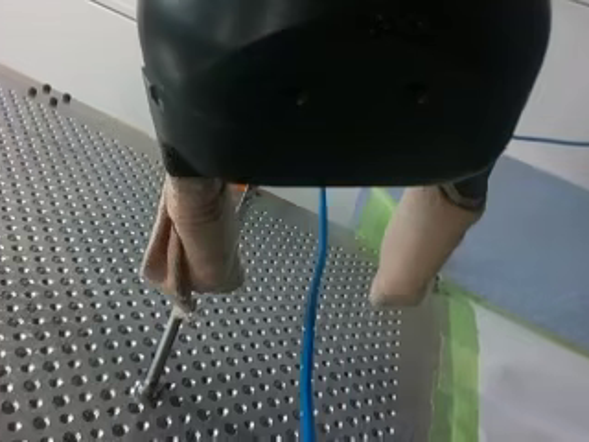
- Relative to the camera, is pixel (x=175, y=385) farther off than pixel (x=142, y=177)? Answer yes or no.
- no
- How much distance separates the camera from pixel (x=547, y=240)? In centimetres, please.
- Seen from the camera, pixel (x=547, y=240) lies at a depth of 90.1 cm.
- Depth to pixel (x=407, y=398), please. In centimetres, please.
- From the lens, pixel (x=407, y=398) is about 46.8 cm away.
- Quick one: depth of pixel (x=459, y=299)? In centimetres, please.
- Looking through the camera, pixel (x=459, y=299) is about 66.6 cm away.
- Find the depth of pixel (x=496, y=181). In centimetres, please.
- The camera sees pixel (x=496, y=181) at a depth of 103.6 cm.
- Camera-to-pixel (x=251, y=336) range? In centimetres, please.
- From the viewpoint of this photo, pixel (x=251, y=336) is 45.4 cm away.
